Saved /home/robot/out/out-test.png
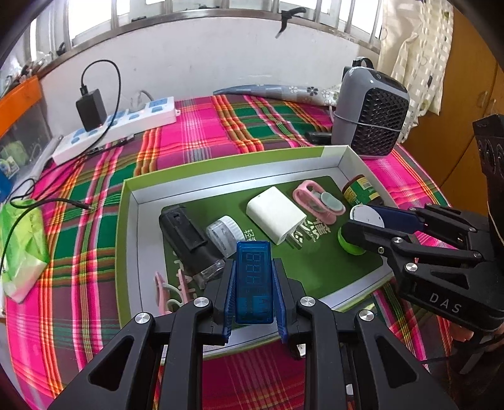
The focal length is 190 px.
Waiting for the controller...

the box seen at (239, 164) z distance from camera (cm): 17
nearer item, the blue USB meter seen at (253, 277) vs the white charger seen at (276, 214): blue USB meter
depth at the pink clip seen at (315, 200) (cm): 16
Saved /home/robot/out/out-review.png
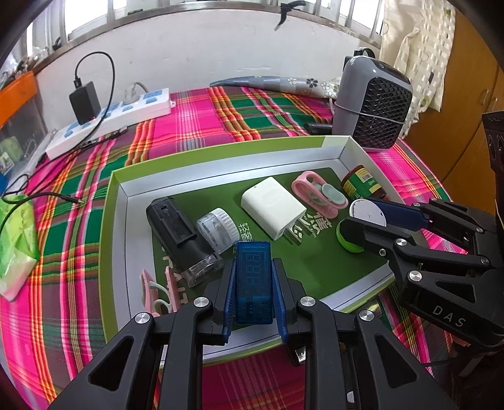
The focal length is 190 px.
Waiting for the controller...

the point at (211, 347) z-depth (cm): 10
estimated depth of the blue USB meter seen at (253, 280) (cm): 11
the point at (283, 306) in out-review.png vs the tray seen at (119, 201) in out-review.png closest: point at (283, 306) in out-review.png
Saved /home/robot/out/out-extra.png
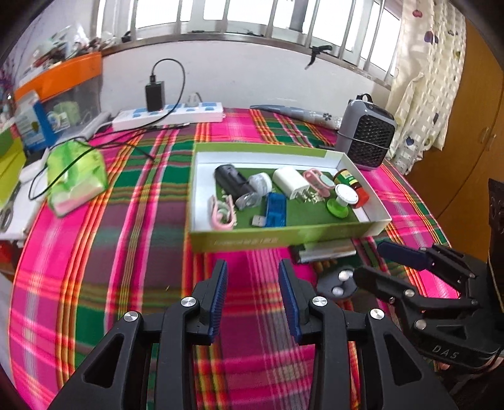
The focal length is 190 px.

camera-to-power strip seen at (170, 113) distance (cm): 34
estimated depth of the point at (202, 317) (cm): 7
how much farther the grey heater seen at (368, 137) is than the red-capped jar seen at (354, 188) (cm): 4
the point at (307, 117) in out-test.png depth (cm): 31
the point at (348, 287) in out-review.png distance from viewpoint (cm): 13
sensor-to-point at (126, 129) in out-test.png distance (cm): 24
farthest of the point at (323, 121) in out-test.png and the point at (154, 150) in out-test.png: point at (323, 121) in out-test.png
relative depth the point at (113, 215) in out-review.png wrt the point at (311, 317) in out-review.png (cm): 5
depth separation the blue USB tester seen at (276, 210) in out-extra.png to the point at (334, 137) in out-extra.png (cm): 22
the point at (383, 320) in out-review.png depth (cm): 11
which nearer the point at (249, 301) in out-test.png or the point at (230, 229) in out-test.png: point at (249, 301) in out-test.png
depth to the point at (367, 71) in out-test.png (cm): 15
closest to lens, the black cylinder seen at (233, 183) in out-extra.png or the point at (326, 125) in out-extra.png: black cylinder seen at (233, 183) in out-extra.png
